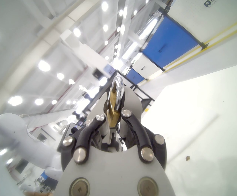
- Checking: how far is the small crumb @ (187, 158) from my camera right now?
A. 0.13 metres
B. 0.23 metres
- B.
- So how far is pixel (187, 15) from the small crumb @ (187, 158)?
A. 1.44 metres
B. 2.33 metres
- B.
- Estimate the camera's range to pixel (44, 55).
A. 1.65 metres
B. 3.18 metres
- B.
- Between pixel (29, 69) and pixel (44, 55), what's the distance?
A. 0.74 metres
B. 1.45 metres
- A.
